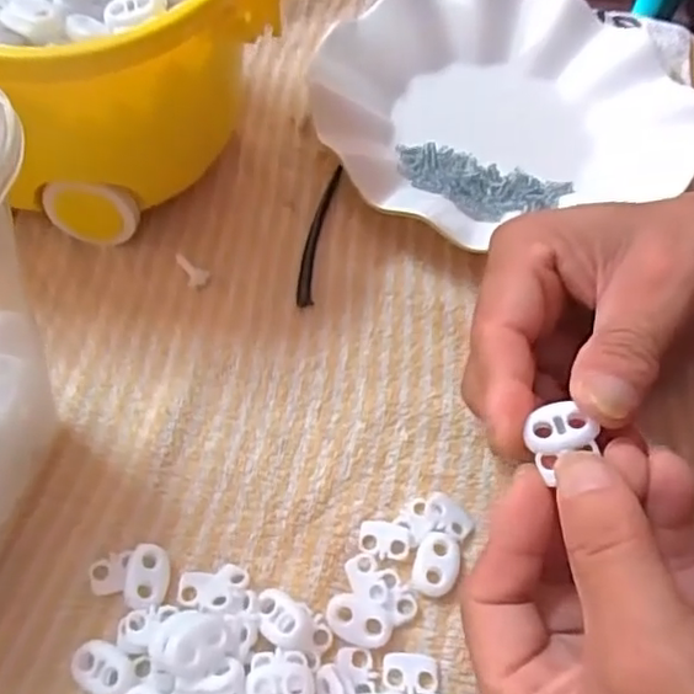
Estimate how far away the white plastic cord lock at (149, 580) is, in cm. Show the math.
Edges: (146, 544), (146, 608)
Real size ≈ 2.2 cm
Size in pixels = 608 - 544 = 64 px
Focal length ≈ 710 px
Distance from the camera = focal length * real size / size in pixels = 710 * 2.2 / 64 = 24.4 cm
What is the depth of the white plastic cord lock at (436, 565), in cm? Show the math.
Edges: (436, 531), (436, 600)
Real size ≈ 2.5 cm
Size in pixels = 600 - 531 = 69 px
Distance from the camera = focal length * real size / size in pixels = 710 * 2.5 / 69 = 25.7 cm
